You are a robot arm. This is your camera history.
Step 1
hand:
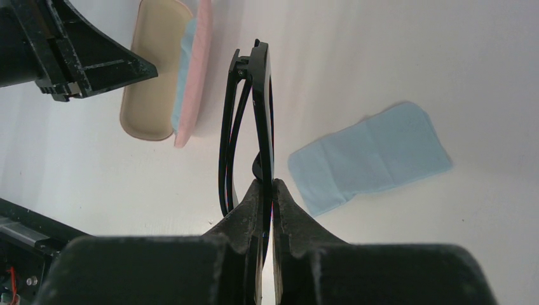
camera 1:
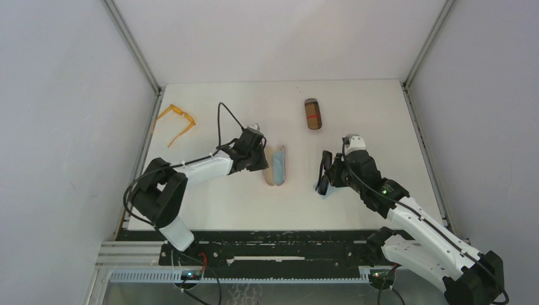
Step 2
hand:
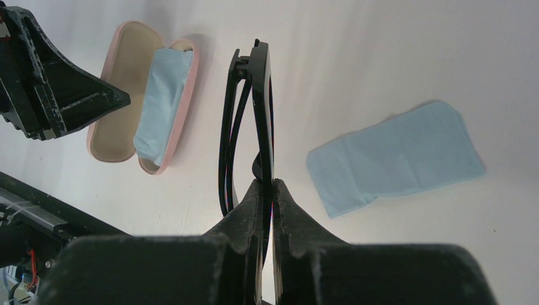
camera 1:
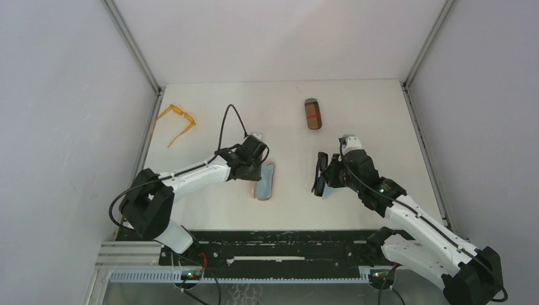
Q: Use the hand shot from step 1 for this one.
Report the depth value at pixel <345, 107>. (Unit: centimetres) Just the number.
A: 26.8
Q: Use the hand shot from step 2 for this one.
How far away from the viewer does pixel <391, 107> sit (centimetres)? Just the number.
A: 24.5
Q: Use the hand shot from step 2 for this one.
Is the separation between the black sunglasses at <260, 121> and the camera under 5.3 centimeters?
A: nope
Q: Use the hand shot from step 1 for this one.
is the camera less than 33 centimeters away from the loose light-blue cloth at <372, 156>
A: yep
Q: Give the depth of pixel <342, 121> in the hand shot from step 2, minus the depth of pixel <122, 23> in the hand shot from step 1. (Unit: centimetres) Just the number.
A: -11.0
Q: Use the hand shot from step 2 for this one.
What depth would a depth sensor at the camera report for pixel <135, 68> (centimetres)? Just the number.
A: 31.4
